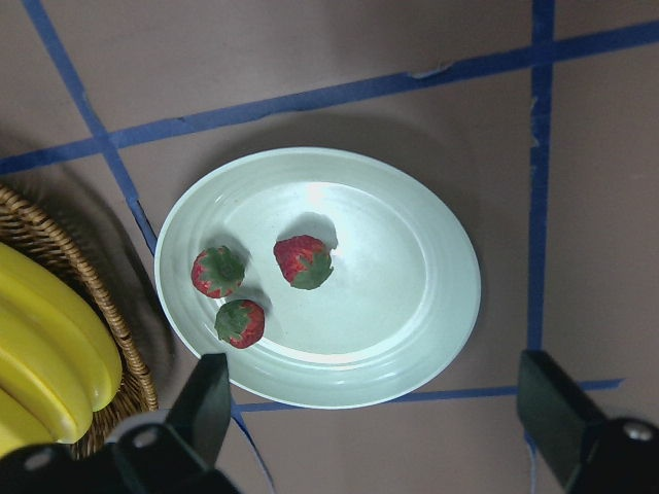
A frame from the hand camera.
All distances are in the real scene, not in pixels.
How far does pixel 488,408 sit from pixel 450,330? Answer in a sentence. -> Taking depth into account, pixel 450,330 and pixel 488,408 are 103 mm apart.
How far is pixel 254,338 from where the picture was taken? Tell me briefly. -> Looking through the camera, pixel 254,338 is about 322 mm away.
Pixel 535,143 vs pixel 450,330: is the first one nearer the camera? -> Yes
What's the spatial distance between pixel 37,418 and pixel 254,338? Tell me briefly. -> distance from pixel 37,418 to pixel 254,338 is roughly 142 mm
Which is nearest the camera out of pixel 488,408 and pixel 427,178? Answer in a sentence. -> Looking at pixel 488,408 and pixel 427,178, the camera sits closer to pixel 427,178.
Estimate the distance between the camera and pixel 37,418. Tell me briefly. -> From the lens, pixel 37,418 is about 299 mm away.
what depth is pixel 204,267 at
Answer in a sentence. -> Relative to the camera, pixel 204,267 sits at a depth of 302 mm.
